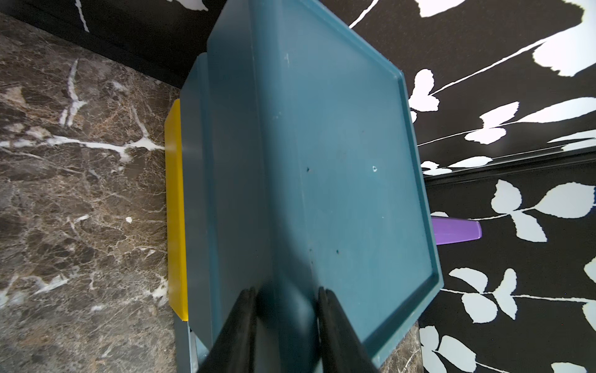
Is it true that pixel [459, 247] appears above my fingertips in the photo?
Yes.

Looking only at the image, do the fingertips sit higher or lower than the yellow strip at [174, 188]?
In the image, the fingertips appear lower than the yellow strip at [174, 188].

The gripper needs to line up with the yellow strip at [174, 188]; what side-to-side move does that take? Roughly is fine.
Estimate: 12 centimeters to the left.

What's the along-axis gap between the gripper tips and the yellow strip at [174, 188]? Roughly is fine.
Something like 13 centimeters.

